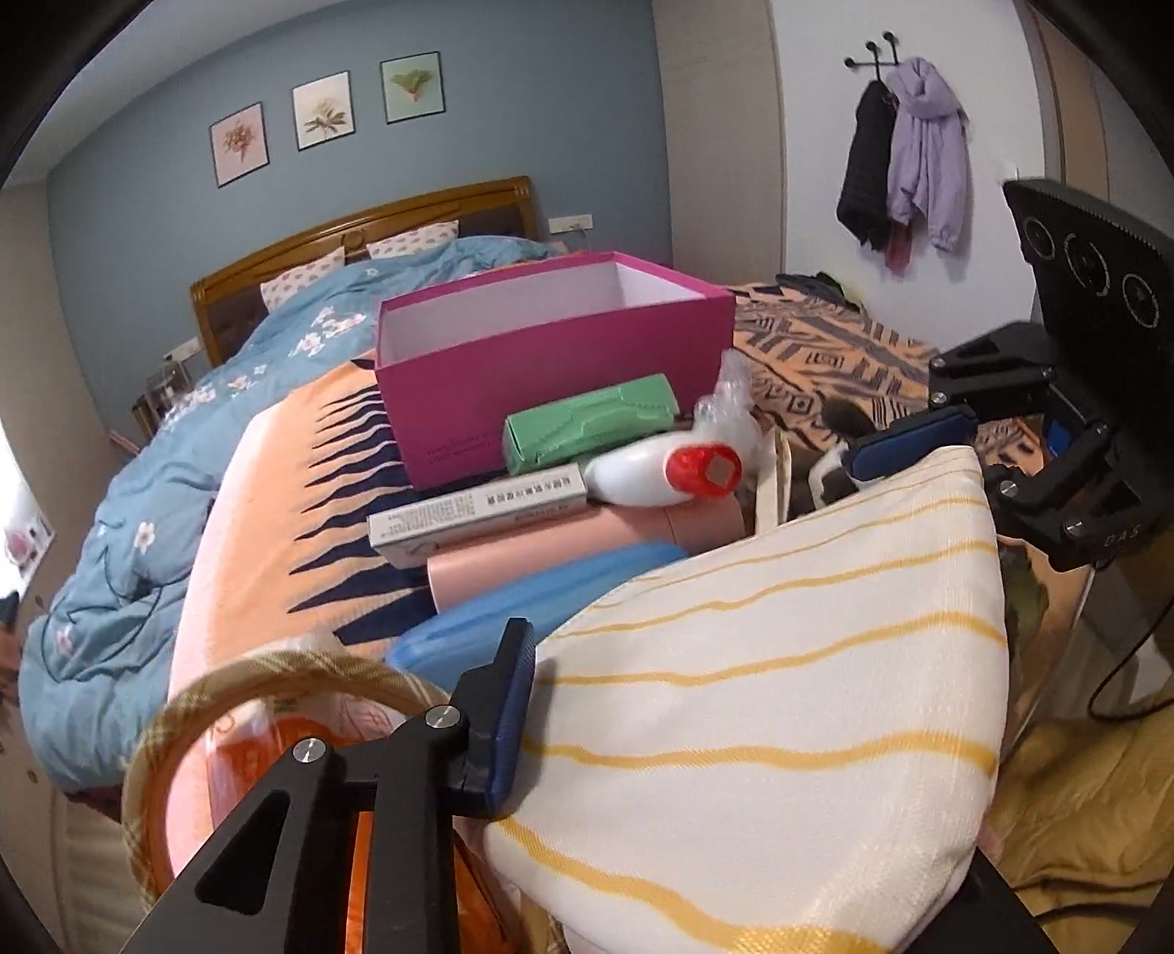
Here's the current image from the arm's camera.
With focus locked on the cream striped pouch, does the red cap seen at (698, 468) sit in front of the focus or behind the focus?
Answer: Behind the focus
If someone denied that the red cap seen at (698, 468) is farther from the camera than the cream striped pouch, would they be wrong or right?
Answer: Wrong
